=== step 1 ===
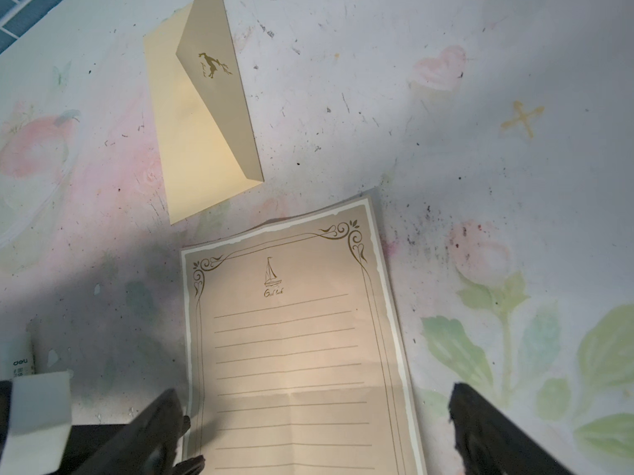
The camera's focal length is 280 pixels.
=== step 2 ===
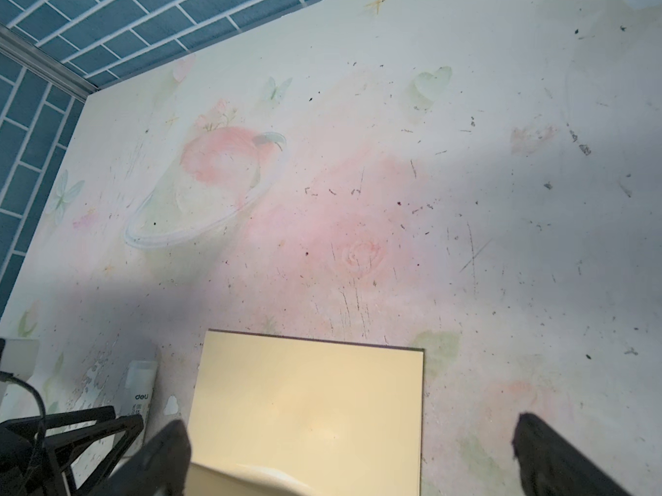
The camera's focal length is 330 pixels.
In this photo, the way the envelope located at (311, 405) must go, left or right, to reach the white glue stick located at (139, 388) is left.
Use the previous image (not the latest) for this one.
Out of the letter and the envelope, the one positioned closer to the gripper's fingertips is the letter.
